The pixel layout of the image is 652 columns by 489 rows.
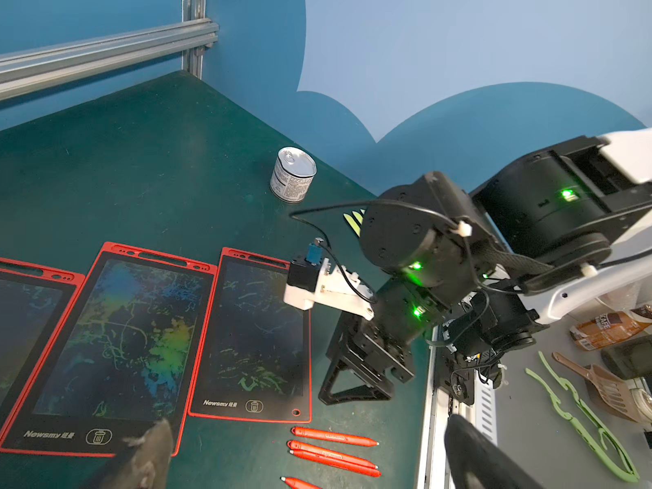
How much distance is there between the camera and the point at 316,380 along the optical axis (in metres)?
0.349

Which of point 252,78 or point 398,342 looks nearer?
point 398,342

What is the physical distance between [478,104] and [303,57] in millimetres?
346

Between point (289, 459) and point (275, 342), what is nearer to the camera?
point (289, 459)

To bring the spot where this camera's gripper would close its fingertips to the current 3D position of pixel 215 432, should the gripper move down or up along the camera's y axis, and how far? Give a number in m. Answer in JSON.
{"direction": "down", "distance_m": 0.130}

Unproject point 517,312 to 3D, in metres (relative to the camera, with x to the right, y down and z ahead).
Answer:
(0.264, 0.089, 0.392)

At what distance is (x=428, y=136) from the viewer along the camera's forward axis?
595 millimetres

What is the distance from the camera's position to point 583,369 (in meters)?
0.600

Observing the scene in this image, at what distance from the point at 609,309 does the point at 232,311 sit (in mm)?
823

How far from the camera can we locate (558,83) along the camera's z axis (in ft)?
1.643

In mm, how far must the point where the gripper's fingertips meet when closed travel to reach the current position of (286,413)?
259

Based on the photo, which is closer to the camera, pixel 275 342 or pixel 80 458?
pixel 80 458

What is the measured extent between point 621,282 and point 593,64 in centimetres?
35.2

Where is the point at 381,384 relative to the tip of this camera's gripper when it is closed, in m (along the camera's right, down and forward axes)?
(0.057, 0.065, 0.161)

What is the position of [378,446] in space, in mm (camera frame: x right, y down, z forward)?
(66, 239, 335)

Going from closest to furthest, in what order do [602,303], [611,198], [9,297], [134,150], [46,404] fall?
[611,198] < [46,404] < [9,297] < [134,150] < [602,303]

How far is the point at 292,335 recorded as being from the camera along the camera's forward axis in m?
0.370

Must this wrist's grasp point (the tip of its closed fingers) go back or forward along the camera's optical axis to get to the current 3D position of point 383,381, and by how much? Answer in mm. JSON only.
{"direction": "forward", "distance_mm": 163}

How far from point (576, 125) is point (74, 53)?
814 millimetres

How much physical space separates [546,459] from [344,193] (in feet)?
1.818

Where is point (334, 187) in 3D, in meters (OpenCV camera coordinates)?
(0.016, -0.112, 0.609)

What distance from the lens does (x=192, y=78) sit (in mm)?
623

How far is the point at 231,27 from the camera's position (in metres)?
0.586

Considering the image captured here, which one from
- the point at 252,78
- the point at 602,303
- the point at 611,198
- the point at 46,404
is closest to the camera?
the point at 611,198

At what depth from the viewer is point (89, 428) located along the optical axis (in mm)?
231

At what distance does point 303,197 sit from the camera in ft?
1.728

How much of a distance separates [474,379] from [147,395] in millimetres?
479
